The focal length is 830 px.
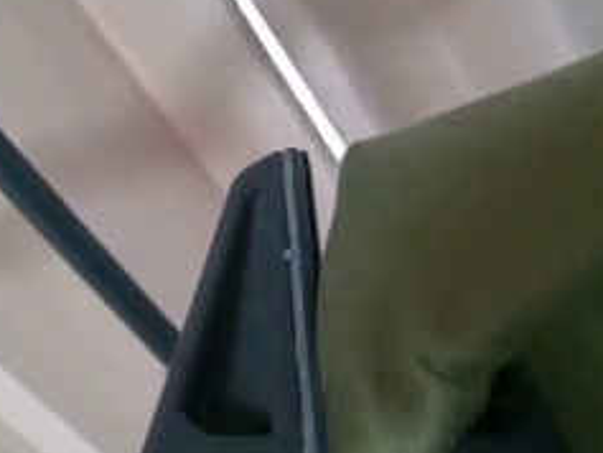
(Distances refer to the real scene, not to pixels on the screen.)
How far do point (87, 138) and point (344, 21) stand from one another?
0.663 ft

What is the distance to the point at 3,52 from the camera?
0.554 m

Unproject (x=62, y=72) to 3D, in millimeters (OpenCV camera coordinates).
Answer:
(-164, -106, 562)

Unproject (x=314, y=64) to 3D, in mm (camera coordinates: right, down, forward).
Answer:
(9, -113, 578)

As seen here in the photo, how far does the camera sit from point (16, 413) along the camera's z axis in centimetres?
74.7

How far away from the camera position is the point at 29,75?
1.854 ft

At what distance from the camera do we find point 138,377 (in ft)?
2.433

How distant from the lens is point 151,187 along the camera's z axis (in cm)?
63.0

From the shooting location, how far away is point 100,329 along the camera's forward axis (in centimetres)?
69.5

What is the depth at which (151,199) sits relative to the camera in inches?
25.09

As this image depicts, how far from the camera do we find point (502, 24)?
22.75 inches

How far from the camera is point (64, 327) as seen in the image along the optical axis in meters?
0.689

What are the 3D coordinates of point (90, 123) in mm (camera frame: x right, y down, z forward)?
(-151, -75, 589)
